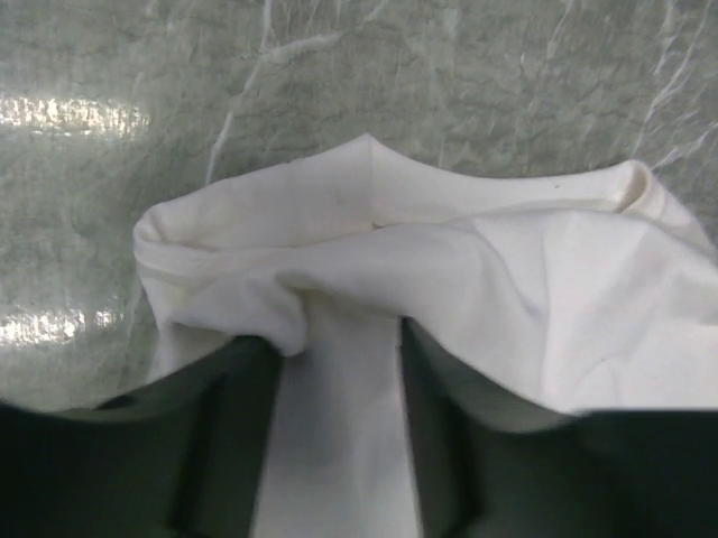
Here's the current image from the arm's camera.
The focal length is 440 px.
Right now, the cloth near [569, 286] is 12 cm from the gripper tips.
